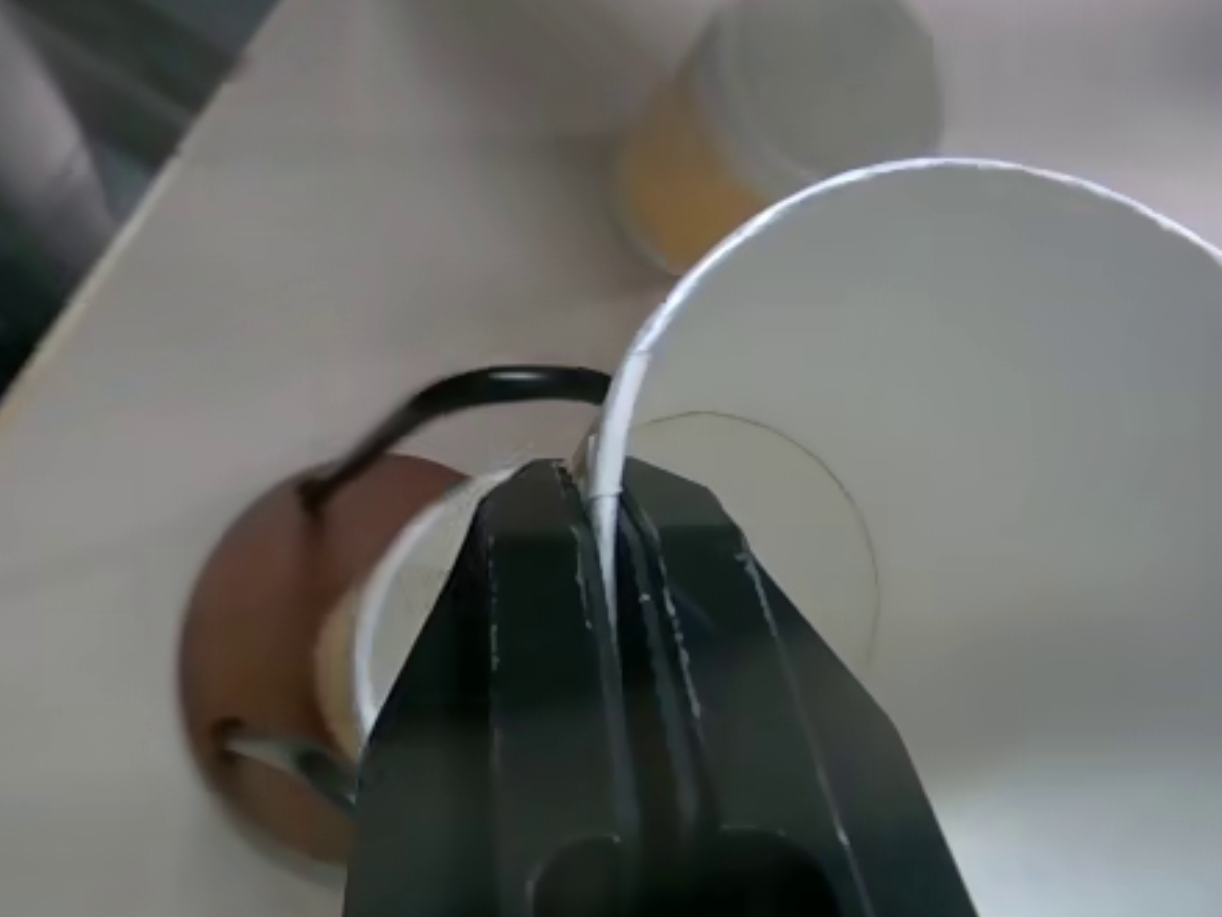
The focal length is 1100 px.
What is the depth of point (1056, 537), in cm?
12.4
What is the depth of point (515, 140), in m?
0.34
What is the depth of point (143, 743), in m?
0.26
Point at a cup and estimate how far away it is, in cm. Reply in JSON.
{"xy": [745, 134], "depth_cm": 27.4}
